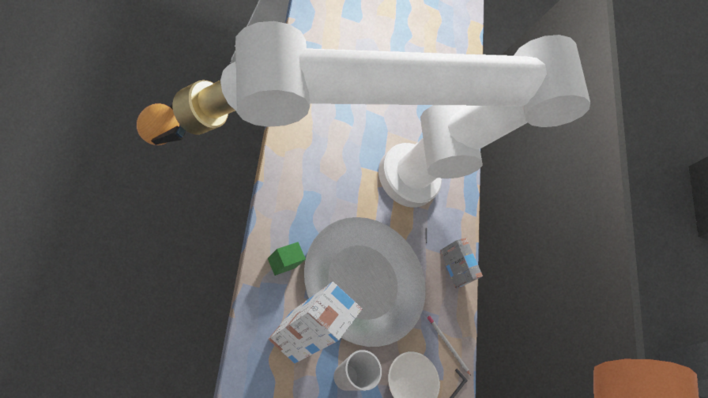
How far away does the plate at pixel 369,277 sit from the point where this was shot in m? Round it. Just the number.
1.4
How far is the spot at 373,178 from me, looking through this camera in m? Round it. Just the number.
1.5
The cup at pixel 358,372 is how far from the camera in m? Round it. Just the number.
1.3
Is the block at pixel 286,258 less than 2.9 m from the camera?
Yes.
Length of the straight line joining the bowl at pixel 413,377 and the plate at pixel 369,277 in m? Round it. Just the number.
0.2
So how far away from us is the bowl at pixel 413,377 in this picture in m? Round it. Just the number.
1.3
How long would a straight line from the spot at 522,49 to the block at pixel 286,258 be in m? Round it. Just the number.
0.6
